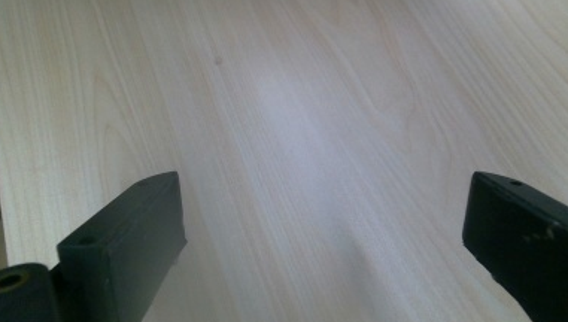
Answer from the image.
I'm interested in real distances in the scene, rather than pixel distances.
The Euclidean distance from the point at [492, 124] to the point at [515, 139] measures 1.5 centimetres.
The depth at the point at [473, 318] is 16.0 centimetres.
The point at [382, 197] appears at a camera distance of 18.3 centimetres.
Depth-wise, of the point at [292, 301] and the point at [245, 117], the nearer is the point at [292, 301].
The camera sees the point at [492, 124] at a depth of 19.5 centimetres.
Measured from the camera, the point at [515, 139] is 19.1 centimetres away.
